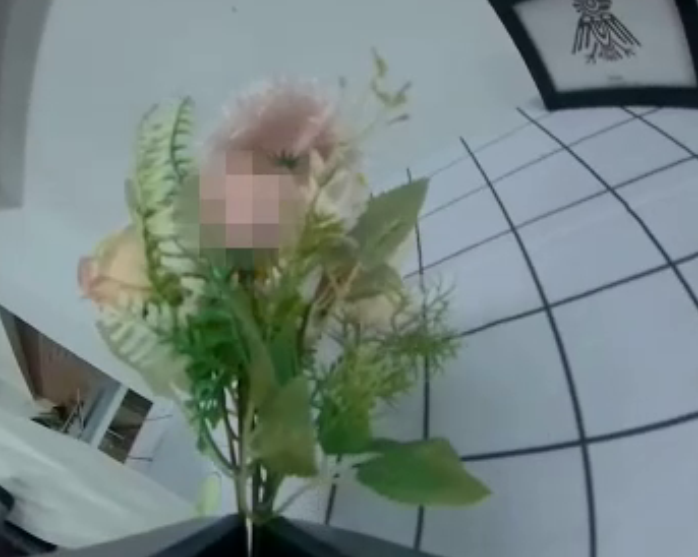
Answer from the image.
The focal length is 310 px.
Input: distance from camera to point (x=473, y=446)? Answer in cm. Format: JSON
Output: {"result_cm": 12.3}
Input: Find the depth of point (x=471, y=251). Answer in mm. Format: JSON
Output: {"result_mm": 215}
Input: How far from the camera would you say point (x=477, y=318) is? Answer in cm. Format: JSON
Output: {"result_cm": 17.4}
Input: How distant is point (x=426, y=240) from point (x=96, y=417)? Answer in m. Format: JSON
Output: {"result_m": 1.441}
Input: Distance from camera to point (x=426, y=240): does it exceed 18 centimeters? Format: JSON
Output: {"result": true}
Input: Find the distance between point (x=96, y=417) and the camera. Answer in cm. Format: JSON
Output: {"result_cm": 92.6}
